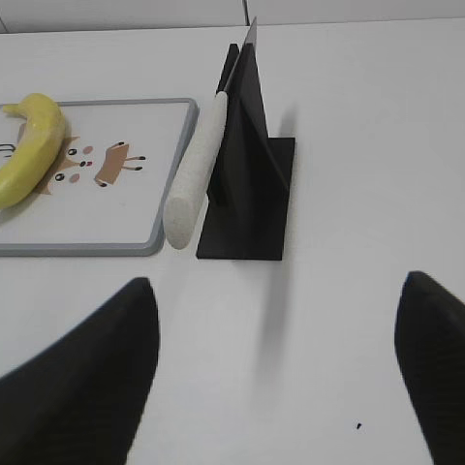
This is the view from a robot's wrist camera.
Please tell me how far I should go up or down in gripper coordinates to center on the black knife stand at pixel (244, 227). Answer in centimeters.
down 10.3
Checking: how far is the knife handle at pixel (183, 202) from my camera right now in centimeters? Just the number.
26.9
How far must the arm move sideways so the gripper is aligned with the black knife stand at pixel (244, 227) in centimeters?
left 2.5
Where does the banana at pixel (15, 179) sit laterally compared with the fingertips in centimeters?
left 24.9
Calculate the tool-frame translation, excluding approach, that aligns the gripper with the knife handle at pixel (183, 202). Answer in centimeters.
left 5.1 / down 3.2
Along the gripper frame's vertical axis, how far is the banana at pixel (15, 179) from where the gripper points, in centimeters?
down 8.8
